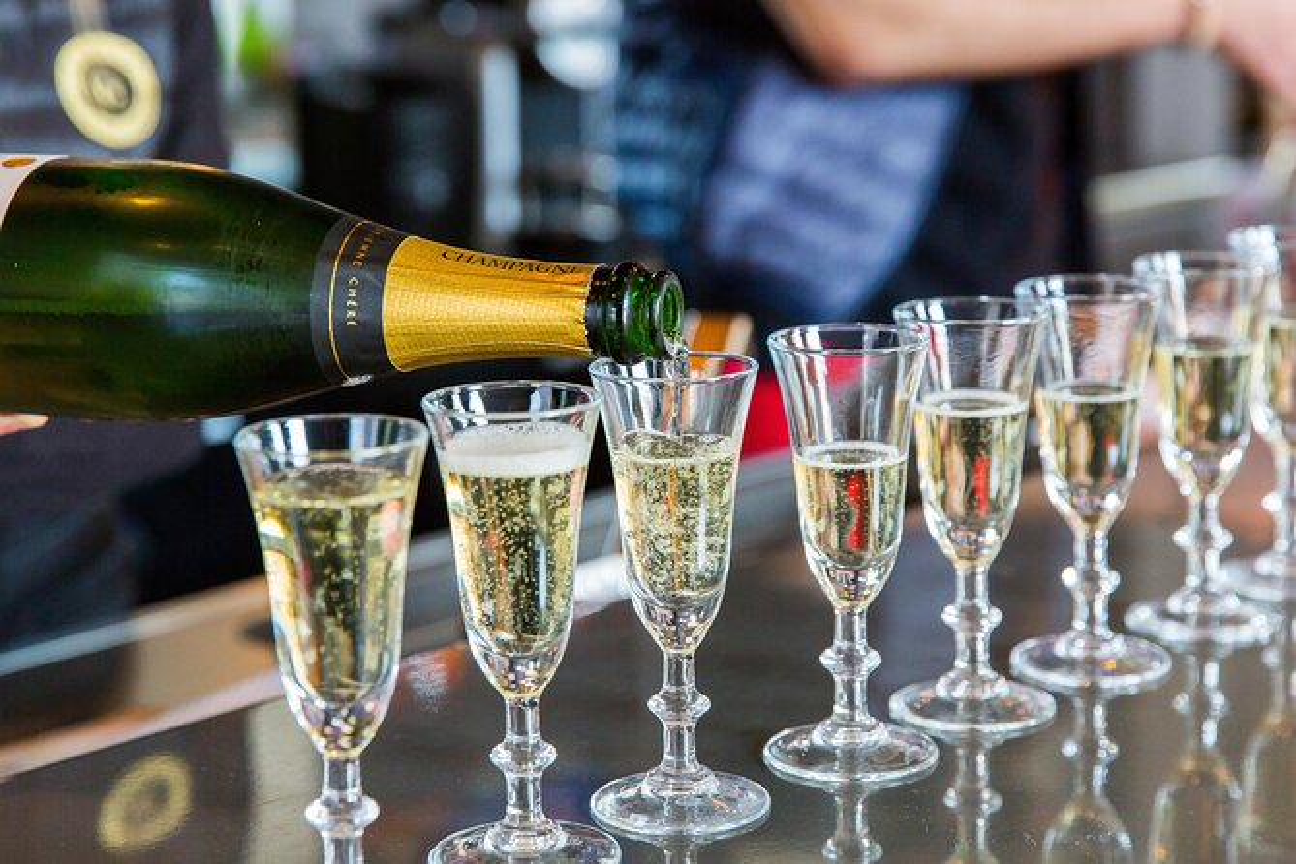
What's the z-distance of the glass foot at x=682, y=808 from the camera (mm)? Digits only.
1018
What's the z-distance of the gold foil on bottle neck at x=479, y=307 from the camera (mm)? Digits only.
1018
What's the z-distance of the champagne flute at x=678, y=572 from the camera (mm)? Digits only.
1008
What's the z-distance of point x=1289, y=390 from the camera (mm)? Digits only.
1245
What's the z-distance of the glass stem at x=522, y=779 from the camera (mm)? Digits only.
989
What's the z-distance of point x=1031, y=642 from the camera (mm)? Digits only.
1193
